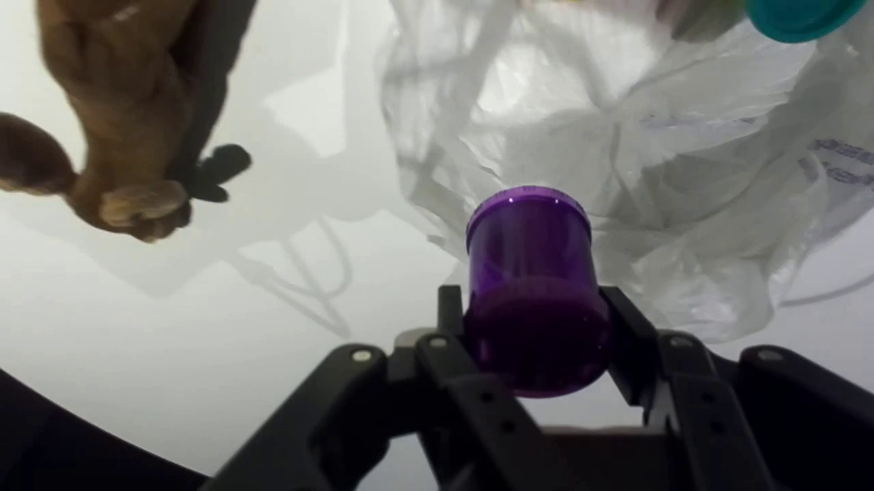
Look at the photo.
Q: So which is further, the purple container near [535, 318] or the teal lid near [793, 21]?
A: teal lid
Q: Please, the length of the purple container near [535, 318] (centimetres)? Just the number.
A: 7.1
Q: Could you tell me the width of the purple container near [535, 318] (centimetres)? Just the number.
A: 3.9
